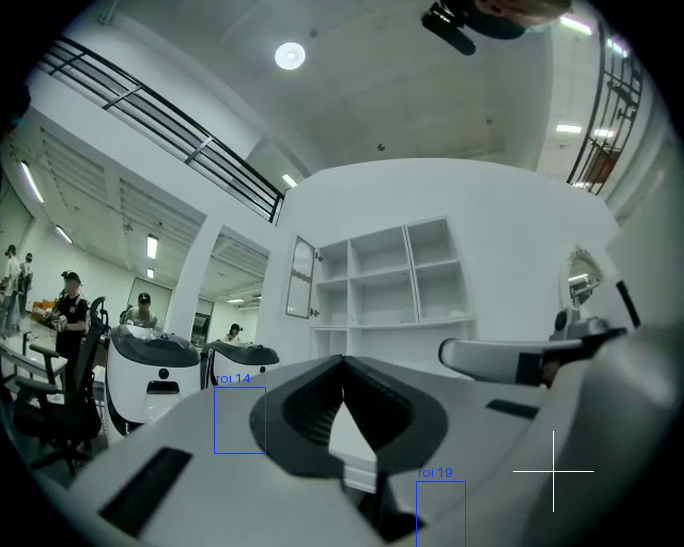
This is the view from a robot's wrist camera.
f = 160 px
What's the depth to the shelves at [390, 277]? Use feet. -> 3 ft
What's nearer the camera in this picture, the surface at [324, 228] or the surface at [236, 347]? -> The surface at [236, 347]
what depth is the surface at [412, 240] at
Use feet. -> 4 ft
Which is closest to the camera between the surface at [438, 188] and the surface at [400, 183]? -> The surface at [438, 188]
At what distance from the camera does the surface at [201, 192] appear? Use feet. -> 4 ft
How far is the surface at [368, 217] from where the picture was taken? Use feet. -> 5 ft
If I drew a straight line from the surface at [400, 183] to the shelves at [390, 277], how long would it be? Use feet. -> 4 ft
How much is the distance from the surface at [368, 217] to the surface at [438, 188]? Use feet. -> 2 ft
